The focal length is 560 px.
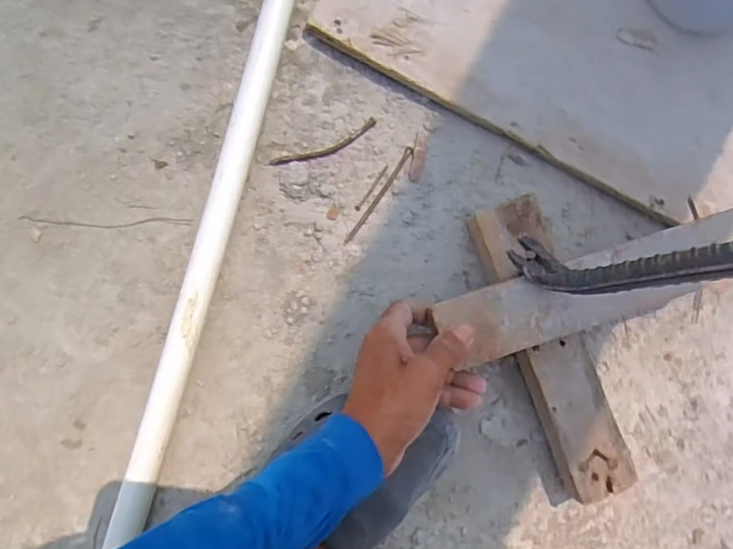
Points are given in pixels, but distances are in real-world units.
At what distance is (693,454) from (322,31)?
51.4 centimetres

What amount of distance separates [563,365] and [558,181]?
172mm

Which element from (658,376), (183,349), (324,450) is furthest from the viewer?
(658,376)

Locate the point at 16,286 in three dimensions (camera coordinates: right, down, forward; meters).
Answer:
(-0.279, 0.009, 0.435)

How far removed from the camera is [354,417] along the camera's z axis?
0.367 m

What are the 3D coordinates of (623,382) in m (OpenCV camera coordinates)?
(0.240, 0.101, 0.532)

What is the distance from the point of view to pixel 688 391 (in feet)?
1.781

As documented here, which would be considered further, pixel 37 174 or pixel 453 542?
pixel 453 542

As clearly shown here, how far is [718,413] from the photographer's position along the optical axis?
1.790 ft

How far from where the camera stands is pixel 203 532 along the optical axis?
296 mm

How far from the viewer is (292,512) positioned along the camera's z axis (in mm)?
320

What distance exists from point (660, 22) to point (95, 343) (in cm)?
57.6

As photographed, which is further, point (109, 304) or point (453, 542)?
point (453, 542)

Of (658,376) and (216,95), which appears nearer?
(216,95)

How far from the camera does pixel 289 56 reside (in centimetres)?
48.5

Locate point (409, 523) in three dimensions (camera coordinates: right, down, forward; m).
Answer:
(0.036, 0.216, 0.485)

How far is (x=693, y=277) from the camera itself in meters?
0.309

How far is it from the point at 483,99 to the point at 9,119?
0.396m

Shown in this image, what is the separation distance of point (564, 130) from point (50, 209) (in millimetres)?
448

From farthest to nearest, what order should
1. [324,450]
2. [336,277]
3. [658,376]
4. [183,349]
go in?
[658,376], [336,277], [183,349], [324,450]

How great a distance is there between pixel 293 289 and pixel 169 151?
15.6 centimetres

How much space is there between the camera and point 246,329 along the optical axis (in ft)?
1.537

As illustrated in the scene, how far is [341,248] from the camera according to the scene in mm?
486
